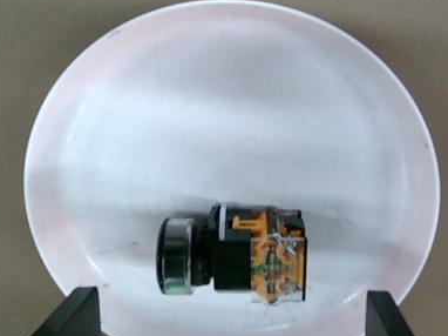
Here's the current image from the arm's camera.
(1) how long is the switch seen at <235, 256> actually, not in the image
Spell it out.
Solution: seven centimetres
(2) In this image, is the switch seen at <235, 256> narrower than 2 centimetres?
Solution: no
